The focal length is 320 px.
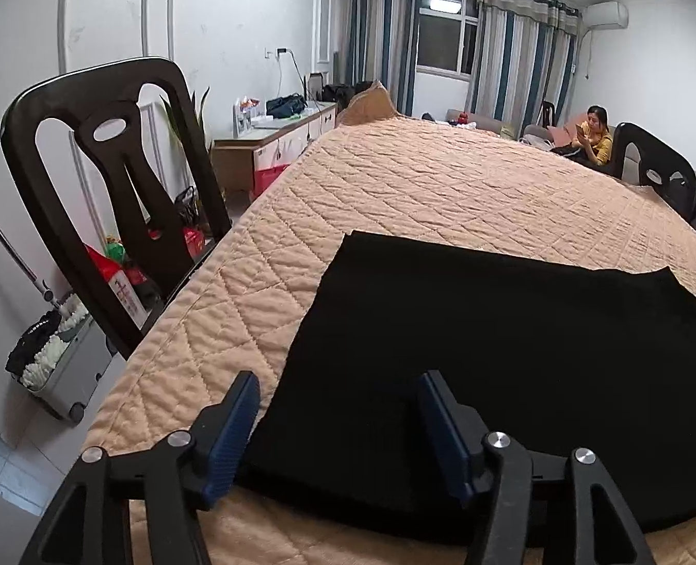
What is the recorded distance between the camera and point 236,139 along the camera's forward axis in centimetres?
147.1

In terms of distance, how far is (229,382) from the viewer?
4.45 inches

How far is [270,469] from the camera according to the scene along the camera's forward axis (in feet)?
0.279

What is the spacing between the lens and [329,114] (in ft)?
8.156

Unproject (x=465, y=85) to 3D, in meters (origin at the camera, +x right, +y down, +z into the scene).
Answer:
(1.483, -2.469, 3.227)

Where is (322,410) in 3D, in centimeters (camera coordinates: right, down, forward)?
(-0.9, 4.5, 10.6)

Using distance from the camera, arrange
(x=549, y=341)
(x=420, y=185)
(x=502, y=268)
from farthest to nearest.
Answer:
(x=420, y=185) > (x=502, y=268) > (x=549, y=341)

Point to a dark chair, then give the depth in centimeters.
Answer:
(118,196), 34.9 centimeters

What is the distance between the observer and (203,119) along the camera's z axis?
4.583ft

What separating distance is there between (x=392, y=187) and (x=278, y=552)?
269mm

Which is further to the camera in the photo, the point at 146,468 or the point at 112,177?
the point at 112,177

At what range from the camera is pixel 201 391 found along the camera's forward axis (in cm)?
10.8

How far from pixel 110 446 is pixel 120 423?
11mm

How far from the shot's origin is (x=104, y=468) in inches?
1.93

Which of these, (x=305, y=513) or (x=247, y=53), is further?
(x=247, y=53)

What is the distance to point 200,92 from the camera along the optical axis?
51.37 inches

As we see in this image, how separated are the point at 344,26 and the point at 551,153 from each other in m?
3.832

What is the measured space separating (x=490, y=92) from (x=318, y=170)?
4.074 m

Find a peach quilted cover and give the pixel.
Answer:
(444,186)
